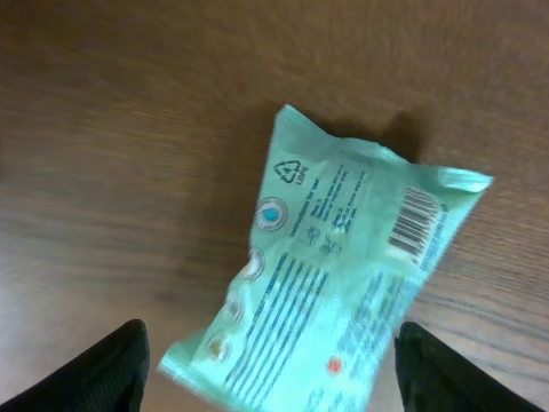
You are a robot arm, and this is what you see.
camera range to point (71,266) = 167 millimetres
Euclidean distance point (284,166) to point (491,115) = 98 millimetres
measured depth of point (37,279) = 168 millimetres
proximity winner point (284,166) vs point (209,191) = point (284,166)
